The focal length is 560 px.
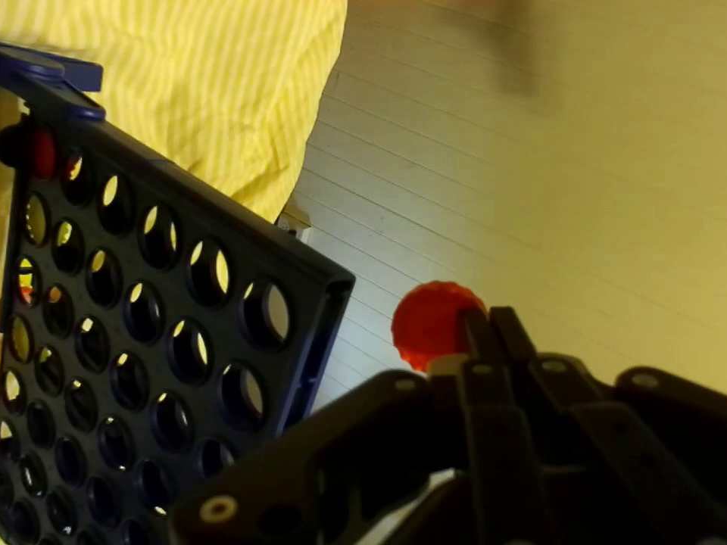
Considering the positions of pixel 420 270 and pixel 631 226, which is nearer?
pixel 631 226

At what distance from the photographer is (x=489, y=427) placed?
0.097m

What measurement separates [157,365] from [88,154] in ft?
0.322

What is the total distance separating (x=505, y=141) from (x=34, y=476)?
133.3cm

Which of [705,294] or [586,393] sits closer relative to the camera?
[586,393]

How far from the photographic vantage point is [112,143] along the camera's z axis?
0.241 m

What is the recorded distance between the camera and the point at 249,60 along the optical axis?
0.389 metres

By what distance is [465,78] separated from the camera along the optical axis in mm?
1459

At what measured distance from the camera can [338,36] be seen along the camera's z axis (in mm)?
453

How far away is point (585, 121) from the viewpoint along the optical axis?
4.375 ft

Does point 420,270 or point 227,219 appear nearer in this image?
point 227,219

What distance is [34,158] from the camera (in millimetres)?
275

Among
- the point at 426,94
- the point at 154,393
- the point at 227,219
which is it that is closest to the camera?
the point at 227,219

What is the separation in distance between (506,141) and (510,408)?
1.431 metres

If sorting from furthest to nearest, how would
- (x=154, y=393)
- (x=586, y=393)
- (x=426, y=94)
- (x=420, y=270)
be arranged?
1. (x=420, y=270)
2. (x=426, y=94)
3. (x=154, y=393)
4. (x=586, y=393)

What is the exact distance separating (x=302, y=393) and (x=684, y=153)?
132.3 cm

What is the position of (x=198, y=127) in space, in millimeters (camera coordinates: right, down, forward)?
(-111, -99, 385)

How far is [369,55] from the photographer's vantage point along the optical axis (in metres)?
1.589

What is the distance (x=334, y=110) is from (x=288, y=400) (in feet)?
5.231

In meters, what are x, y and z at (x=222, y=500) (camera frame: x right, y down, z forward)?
(-0.022, 0.036, 0.088)

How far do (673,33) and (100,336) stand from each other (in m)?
1.353

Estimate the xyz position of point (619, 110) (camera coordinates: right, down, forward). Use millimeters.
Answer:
(607, -383, 1290)

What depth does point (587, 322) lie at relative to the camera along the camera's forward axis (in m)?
1.432
